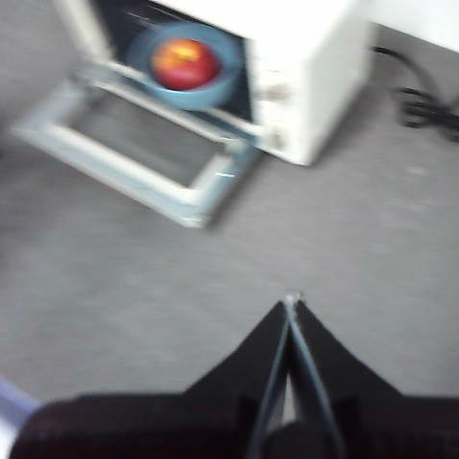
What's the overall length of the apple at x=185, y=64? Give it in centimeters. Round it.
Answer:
9 cm
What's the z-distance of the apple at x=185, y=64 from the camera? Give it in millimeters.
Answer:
511 mm
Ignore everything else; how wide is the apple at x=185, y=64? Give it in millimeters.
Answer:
60 mm
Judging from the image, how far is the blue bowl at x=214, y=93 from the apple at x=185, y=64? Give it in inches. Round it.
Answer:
2 in
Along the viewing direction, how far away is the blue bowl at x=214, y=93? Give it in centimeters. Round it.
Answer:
51 cm
